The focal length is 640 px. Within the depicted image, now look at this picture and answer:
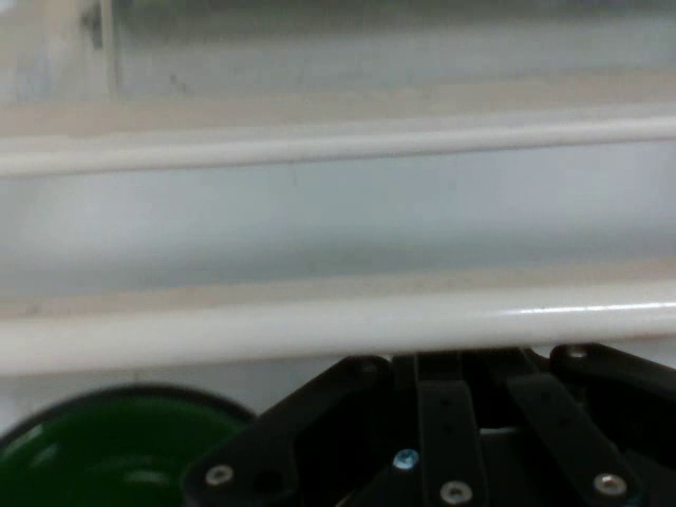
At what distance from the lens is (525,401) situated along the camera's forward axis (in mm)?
116

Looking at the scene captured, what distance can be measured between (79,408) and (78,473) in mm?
24

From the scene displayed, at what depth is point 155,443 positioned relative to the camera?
22.1cm

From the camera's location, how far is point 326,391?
0.435 feet

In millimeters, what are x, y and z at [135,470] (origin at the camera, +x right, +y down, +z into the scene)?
(-70, 76, 223)

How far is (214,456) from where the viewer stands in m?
0.111

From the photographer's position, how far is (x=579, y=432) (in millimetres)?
105

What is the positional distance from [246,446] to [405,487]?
0.099ft

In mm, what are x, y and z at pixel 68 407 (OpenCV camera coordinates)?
(-89, 51, 212)

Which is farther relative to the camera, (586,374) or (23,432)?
(23,432)

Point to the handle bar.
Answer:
(317, 322)

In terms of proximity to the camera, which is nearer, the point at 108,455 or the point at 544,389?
the point at 544,389

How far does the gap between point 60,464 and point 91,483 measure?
0.013 metres

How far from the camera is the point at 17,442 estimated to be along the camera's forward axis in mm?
205

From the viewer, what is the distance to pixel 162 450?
8.76 inches

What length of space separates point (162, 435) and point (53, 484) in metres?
0.038

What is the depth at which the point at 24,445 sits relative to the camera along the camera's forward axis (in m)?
0.206
